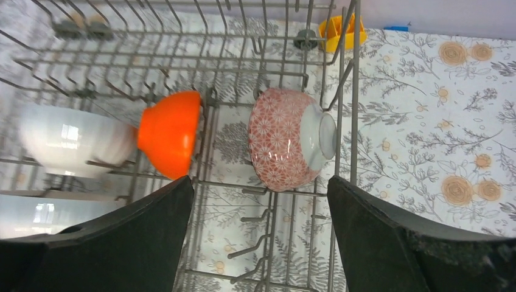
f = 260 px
After mirroring the image top-to-bottom, is the orange bowl near (169,123) on the left or right side?
left

Which edge of the photo, left or right, is the white bowl near (69,136) farther from?
right

